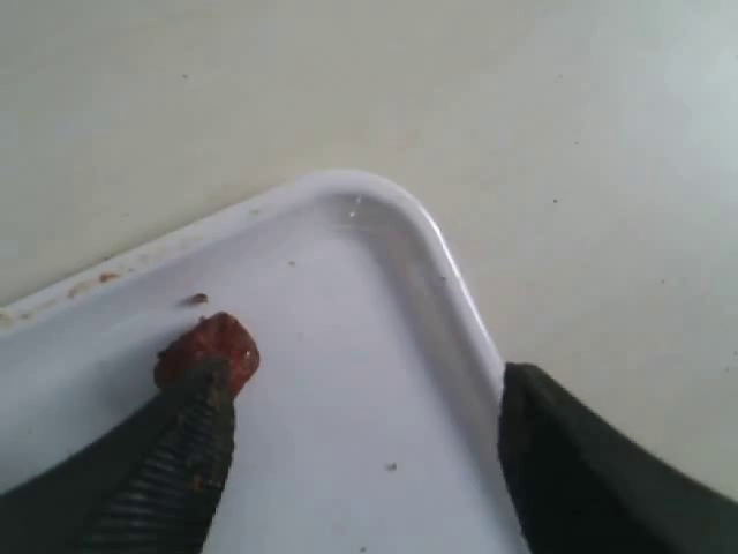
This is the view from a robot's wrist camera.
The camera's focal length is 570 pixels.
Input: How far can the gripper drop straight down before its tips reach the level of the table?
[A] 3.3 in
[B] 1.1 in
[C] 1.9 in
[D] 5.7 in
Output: [C]
